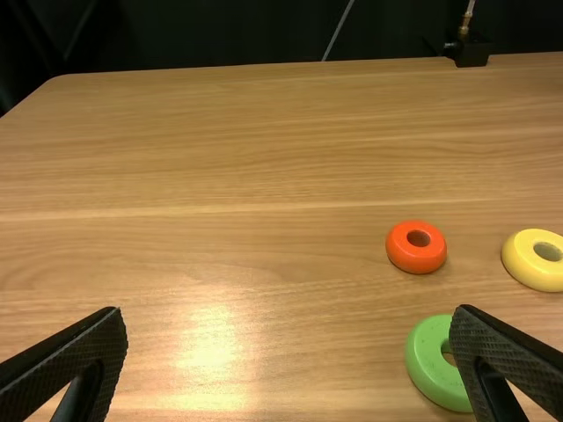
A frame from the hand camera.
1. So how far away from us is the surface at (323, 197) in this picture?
32.0 centimeters, roughly.
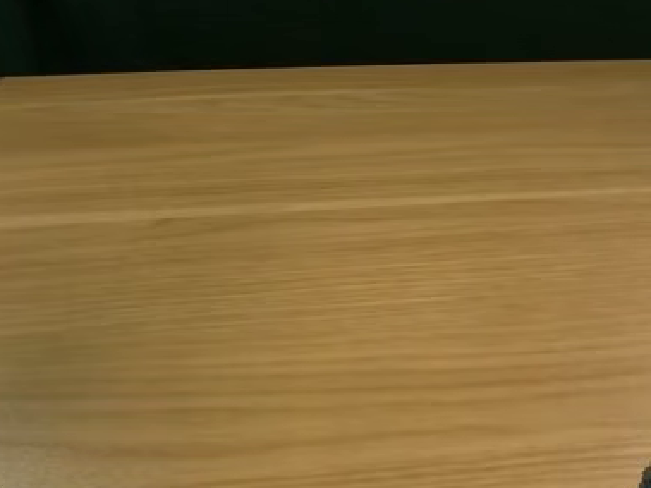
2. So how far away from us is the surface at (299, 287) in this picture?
35.5 centimeters, roughly.
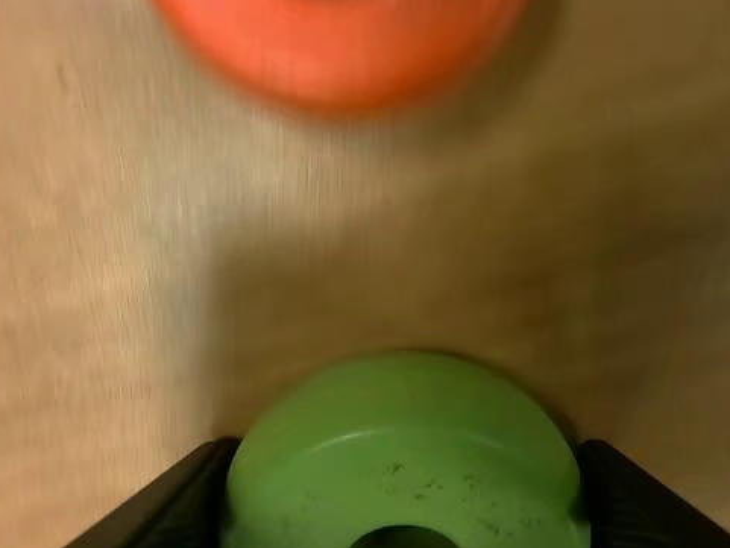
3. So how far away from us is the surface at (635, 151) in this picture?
7.9 centimeters, roughly.
